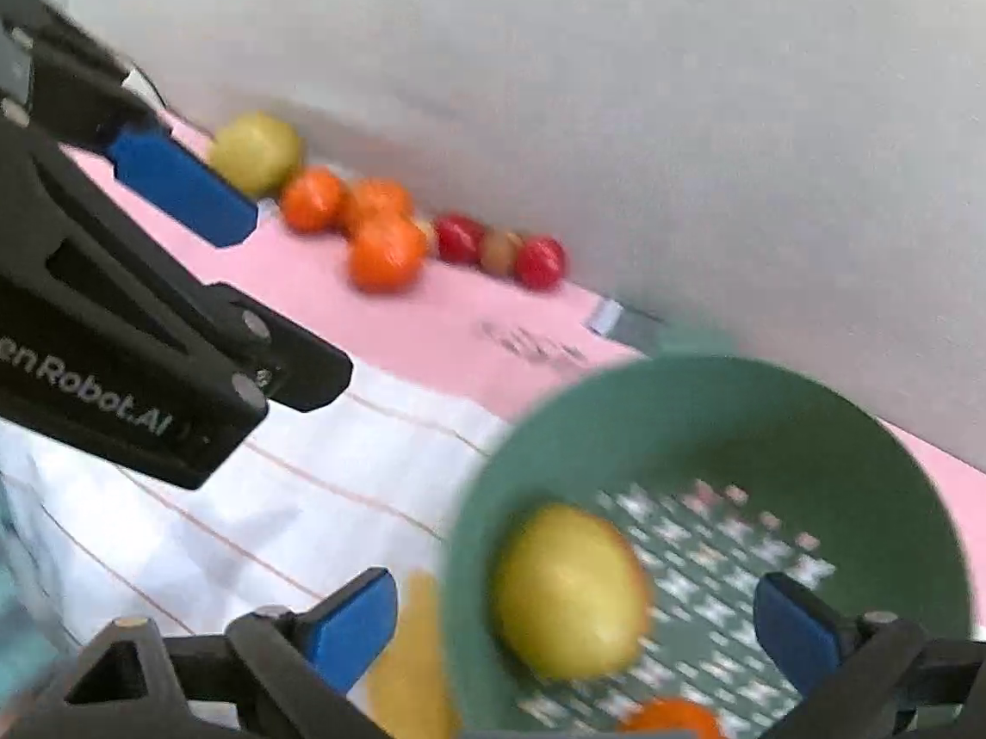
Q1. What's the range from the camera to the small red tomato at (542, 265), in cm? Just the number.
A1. 36

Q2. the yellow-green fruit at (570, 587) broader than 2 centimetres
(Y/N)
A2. Y

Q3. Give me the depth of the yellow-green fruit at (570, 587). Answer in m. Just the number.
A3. 0.22

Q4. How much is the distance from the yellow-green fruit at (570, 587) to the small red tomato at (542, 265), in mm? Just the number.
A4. 210

